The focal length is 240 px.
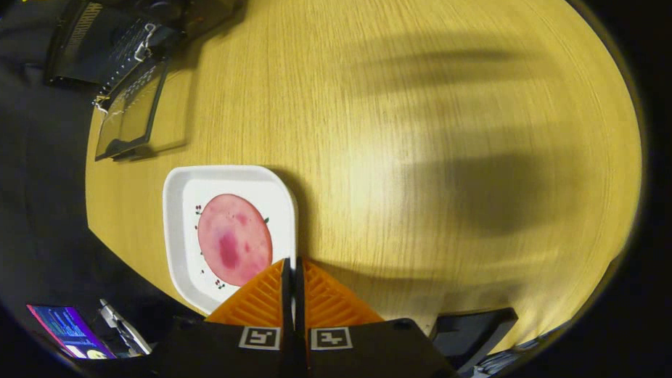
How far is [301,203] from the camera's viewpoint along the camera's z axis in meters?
0.16

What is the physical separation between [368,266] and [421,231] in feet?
0.14

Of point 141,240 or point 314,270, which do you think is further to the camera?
point 141,240

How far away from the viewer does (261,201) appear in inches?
6.31

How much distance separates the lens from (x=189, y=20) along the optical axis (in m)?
0.14

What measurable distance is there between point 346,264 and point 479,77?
156 millimetres

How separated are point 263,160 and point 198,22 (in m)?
0.19

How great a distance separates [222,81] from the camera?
18.0 centimetres

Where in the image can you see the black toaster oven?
(155, 3)

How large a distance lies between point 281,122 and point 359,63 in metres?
0.07

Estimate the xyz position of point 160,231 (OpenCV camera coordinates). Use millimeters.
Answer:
(-212, 65, 230)

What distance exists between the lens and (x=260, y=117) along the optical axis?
16.5 cm

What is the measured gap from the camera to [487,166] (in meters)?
0.11

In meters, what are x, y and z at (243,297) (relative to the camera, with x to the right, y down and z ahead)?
(-0.042, 0.061, 0.097)

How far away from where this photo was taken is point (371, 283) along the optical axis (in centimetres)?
14.1

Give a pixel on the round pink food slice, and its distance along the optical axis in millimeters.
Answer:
[234, 239], 166 millimeters

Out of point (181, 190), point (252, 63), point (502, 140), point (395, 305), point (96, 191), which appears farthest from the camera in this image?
point (96, 191)

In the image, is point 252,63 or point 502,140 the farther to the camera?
point 252,63

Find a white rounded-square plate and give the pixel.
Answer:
[181,212]

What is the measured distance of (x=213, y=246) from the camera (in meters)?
0.17
